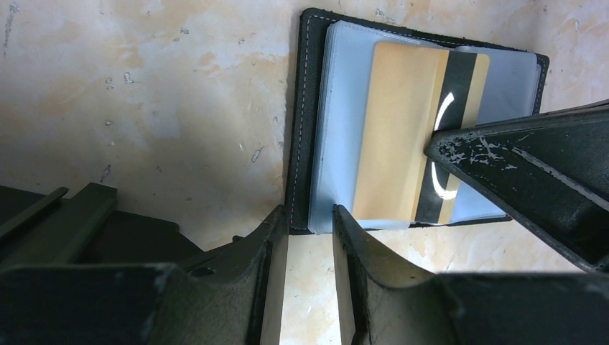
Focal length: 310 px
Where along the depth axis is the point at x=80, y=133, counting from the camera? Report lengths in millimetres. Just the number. 118
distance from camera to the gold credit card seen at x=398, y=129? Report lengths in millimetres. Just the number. 150
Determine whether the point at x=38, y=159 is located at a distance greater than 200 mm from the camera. no
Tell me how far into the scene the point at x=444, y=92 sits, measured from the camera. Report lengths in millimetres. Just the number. 152
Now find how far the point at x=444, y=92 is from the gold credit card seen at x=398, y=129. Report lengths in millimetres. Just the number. 30
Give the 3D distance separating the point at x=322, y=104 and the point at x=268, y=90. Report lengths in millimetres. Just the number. 24
